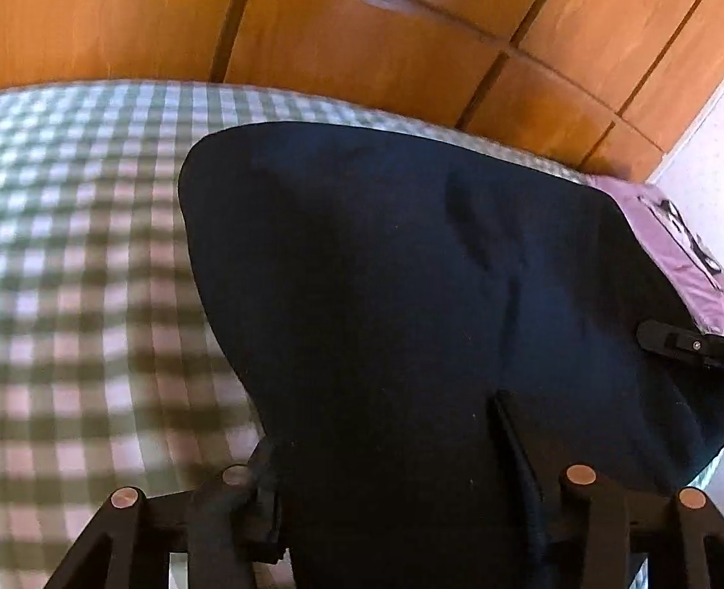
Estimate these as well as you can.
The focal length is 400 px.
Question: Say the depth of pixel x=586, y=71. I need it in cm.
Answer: ~54.3 centimetres

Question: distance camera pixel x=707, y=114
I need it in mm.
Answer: ~672 millimetres

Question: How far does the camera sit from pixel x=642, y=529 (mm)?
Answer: ~55 millimetres

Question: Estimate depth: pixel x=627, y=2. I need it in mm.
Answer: ~420 millimetres

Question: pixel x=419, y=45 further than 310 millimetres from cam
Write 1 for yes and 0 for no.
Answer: 1

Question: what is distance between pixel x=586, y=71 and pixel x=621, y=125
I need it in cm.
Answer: ~22.5 centimetres

